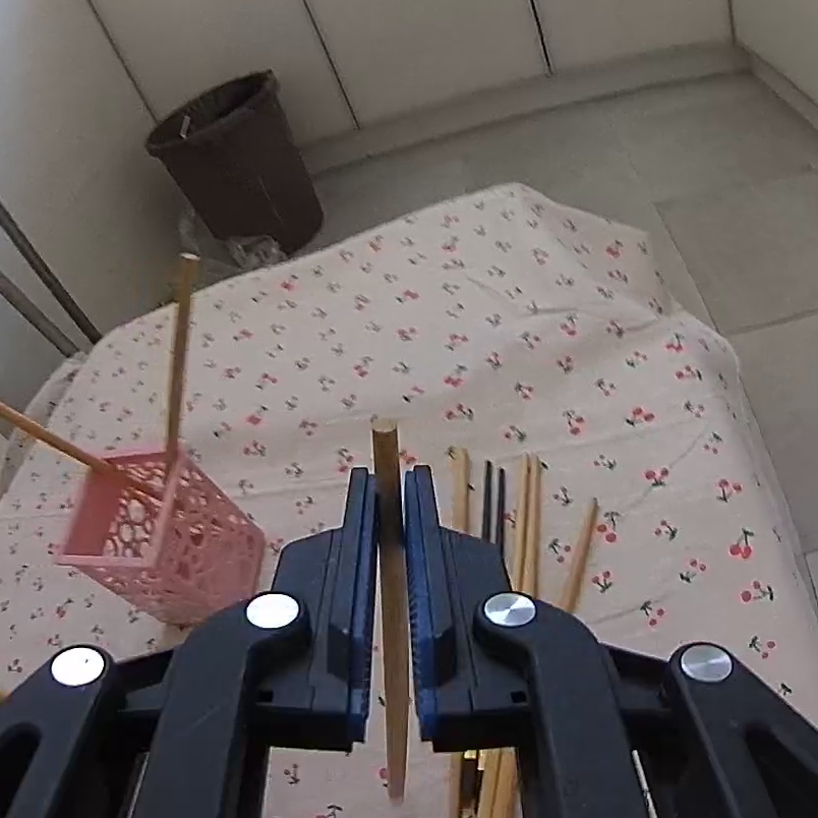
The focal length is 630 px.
Operator: To bring the cherry-print cloth at (x=506, y=322) over to the pink holder at (x=173, y=546), does the robot need to move it down or up in the image? Format: JSON
Robot: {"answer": "down"}
Operator: If the robot picked up the dark bin at (x=235, y=161) and carried it to the cherry-print cloth at (x=506, y=322), would that object end up farther from the camera or closer to it than where it started? Format: JSON
Robot: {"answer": "closer"}
Operator: Is the dark bin at (x=235, y=161) less wide than 9.1 cm? Format: JSON
Robot: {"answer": false}
Operator: In image coordinates, is the cherry-print cloth at (x=506, y=322) located right or left of the dark bin at (x=235, y=161)? Format: JSON
Robot: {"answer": "right"}
Operator: To bring the cherry-print cloth at (x=506, y=322) to the pink holder at (x=173, y=546), is the motion to the right or to the left in the image? Format: JSON
Robot: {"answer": "left"}
Operator: Up or down in the image: which way must the pink holder at (x=173, y=546) move to reach the dark bin at (x=235, y=161)? Format: JSON
Robot: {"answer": "up"}
Operator: How does the pink holder at (x=173, y=546) compare with the dark bin at (x=235, y=161) in distance from the camera? Answer closer or farther. Format: JSON
Robot: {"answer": "closer"}
